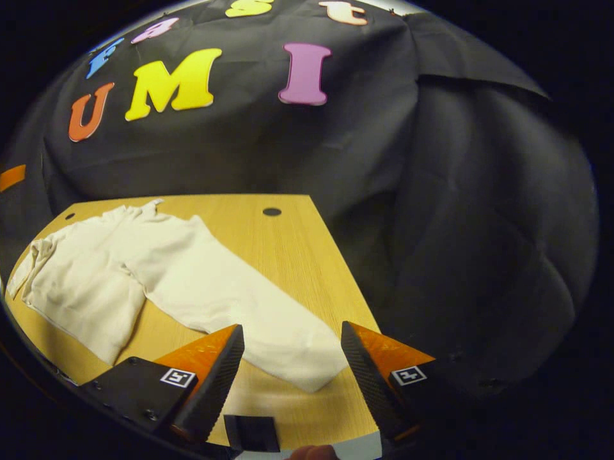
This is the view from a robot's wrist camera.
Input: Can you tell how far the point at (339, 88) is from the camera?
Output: 0.534 meters.
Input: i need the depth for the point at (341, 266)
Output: 0.390 meters.
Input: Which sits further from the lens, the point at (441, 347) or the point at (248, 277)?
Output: The point at (441, 347).
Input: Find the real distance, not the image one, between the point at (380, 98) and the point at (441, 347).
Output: 0.962 meters.
